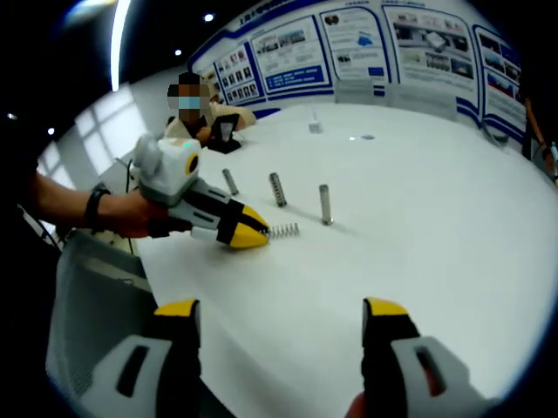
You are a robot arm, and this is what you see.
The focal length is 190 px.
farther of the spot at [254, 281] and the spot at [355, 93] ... the spot at [355, 93]
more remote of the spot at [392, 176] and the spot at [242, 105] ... the spot at [242, 105]
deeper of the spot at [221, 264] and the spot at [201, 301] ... the spot at [221, 264]
